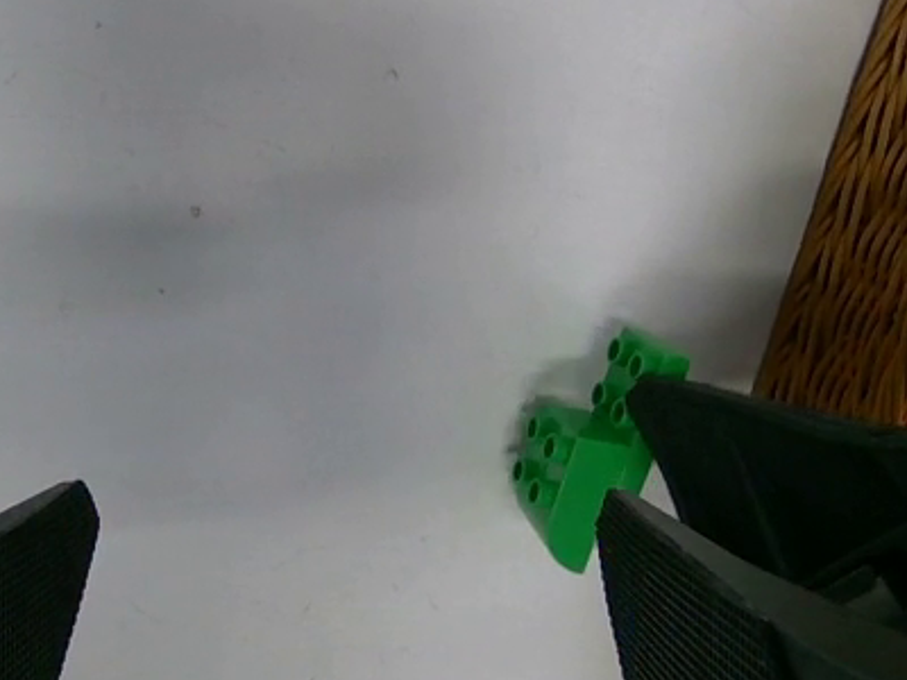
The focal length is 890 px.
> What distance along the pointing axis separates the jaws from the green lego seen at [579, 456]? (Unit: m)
0.086
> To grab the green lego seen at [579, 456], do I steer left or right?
right
